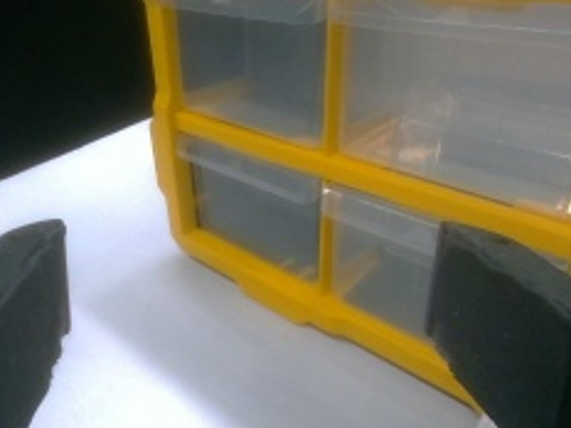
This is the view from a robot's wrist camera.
Which sits further from the lens, the surface at [422, 311] or the surface at [119, 158]? -> surface at [119, 158]
Tell me which of the surface at [323, 348] and the surface at [104, 38] sits nearer to the lens. -> surface at [323, 348]
How far away from the viewer does the surface at [15, 163] sit? In inches, please. -> 22.0
When you look at this picture and think about how far things are from the camera, which would you say is nearer, the surface at [259, 116] or the surface at [503, 325]? -> surface at [503, 325]
If I drew a straight line from the surface at [323, 348] to the surface at [119, 158], how long would it be? In inches, please. -> 13.5
